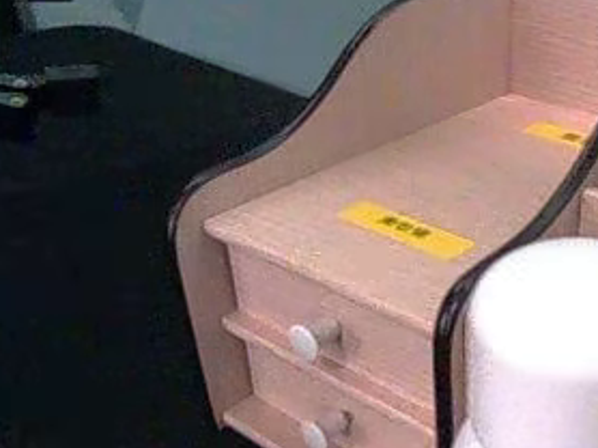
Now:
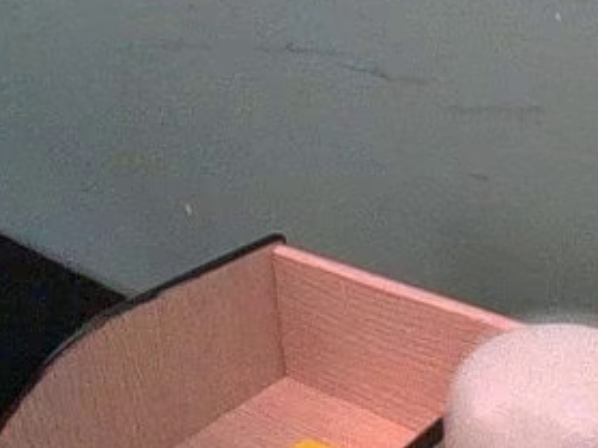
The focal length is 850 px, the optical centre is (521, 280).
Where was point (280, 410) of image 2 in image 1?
[514, 109]
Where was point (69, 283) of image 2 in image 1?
[267, 91]
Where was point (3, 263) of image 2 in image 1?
[206, 78]
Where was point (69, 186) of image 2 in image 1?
[271, 4]
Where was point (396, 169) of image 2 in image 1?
out of view
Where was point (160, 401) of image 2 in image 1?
[436, 79]
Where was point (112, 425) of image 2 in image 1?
[408, 86]
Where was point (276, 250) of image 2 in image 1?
out of view
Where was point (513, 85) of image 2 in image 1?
out of view
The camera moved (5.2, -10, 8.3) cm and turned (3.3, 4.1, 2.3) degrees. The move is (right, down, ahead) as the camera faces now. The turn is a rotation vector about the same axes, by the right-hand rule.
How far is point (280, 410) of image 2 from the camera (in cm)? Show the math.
Same point in image 1: (514, 109)
Lens distortion: small
Corrected for the turn = (514, 109) rotated by (-3.3, -4.1, -2.3) degrees = (448, 161)
Disparity in y = 161 - 410 = -249 px
Pixels from centre = 161 - 280 = -119 px
Depth = (focal length * move down - pixels from centre * move ahead) / disparity = (850 * (-10) - (-119) * 8.3) / (-249) = (-8500 - (-987.7)) / (-249) = -7512.3 / (-249) = 30.2 cm
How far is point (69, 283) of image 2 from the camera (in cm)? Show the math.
Same point in image 1: (267, 91)
Lens distortion: small
Corrected for the turn = (267, 91) rotated by (-3.3, -4.1, -2.3) degrees = (196, 149)
Disparity in y = 149 - 283 = -134 px
Pixels from centre = 149 - 280 = -131 px
Depth = (focal length * move down - pixels from centre * move ahead) / disparity = (850 * (-10) - (-131) * 8.3) / (-134) = (-8500 - (-1087.3)) / (-134) = -7412.7 / (-134) = 55.3 cm
